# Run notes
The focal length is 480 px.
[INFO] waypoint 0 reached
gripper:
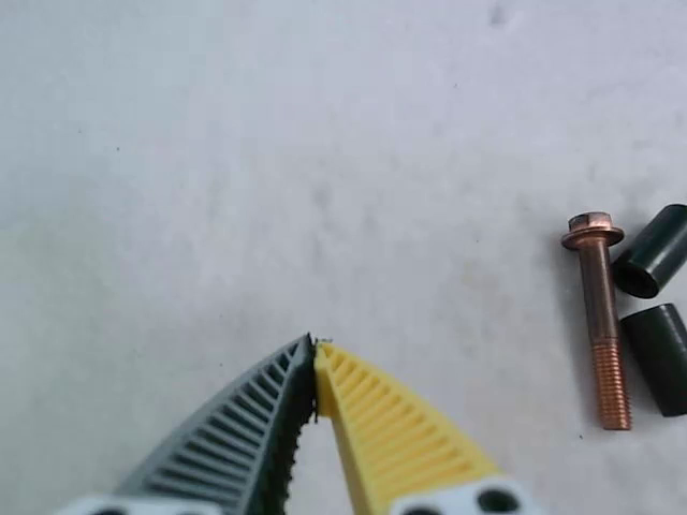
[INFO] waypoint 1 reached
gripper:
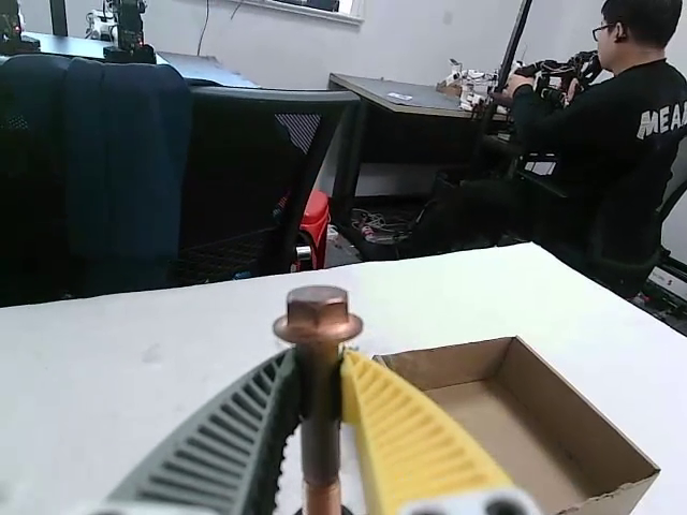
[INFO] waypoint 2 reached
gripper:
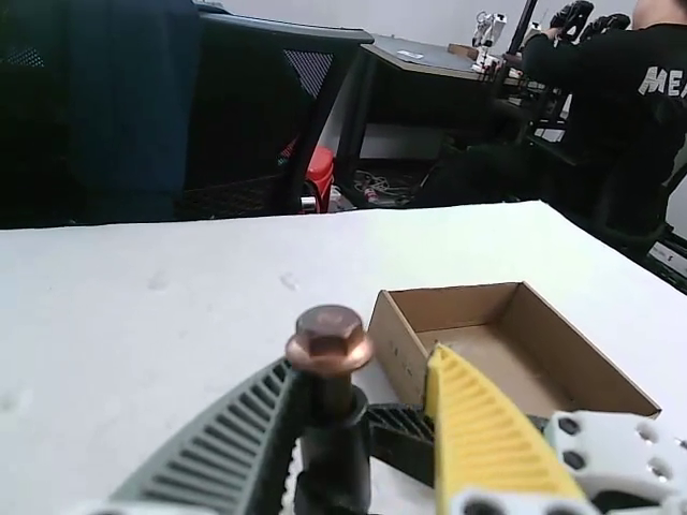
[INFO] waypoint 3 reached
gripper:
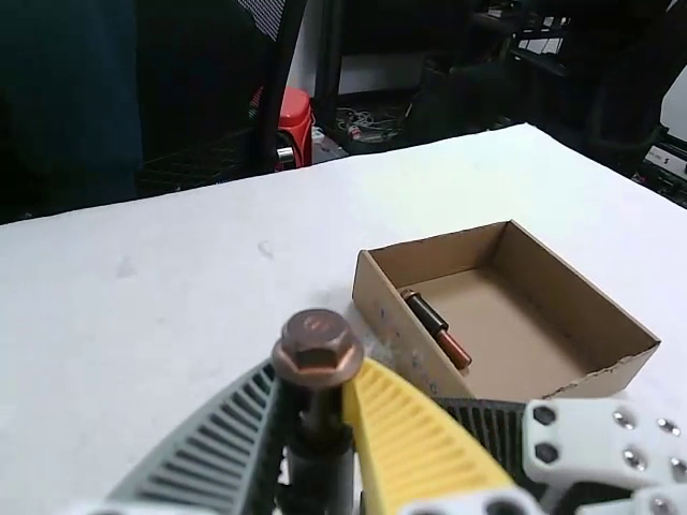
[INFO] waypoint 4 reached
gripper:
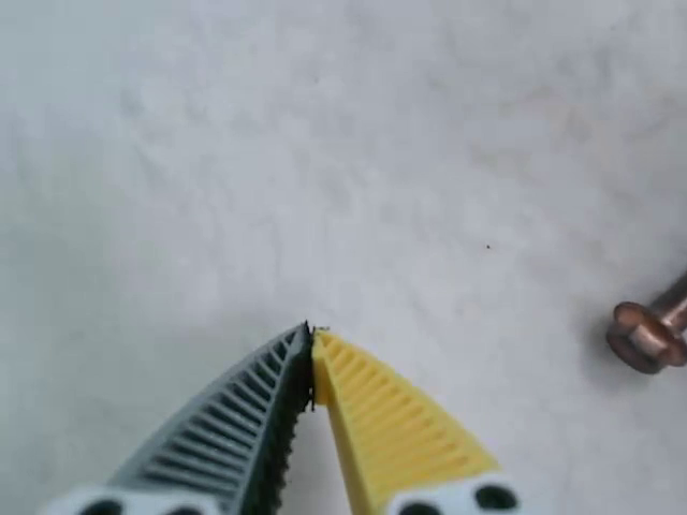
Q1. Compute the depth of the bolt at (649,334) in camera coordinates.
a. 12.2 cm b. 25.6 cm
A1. a

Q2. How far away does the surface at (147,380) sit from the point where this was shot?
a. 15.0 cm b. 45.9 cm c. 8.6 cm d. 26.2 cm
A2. a

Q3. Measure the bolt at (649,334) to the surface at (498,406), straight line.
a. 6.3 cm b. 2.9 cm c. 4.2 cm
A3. c

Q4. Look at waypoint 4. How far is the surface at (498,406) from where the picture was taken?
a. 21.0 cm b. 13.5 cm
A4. b

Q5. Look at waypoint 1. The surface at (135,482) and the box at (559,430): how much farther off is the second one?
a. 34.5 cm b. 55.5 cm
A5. a

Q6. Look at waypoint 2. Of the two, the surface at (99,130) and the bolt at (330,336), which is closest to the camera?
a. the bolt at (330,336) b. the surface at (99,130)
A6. a

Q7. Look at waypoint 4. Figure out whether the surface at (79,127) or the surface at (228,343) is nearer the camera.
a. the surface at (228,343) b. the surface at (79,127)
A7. a

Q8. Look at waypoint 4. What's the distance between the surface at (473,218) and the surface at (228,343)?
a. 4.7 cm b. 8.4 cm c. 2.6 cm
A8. b

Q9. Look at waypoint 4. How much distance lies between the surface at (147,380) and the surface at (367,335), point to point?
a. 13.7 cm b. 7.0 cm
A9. b

